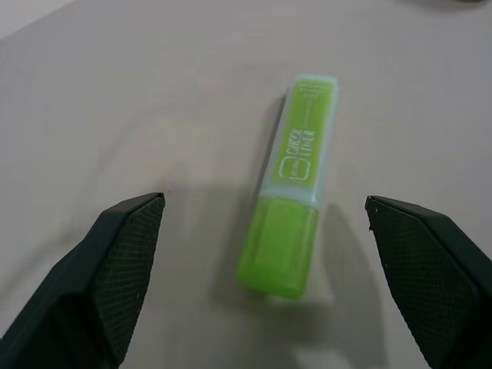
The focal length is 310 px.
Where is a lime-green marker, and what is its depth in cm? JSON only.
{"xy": [275, 259], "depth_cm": 9.4}
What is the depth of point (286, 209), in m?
0.102
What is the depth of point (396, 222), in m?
0.084
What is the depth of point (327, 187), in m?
0.126
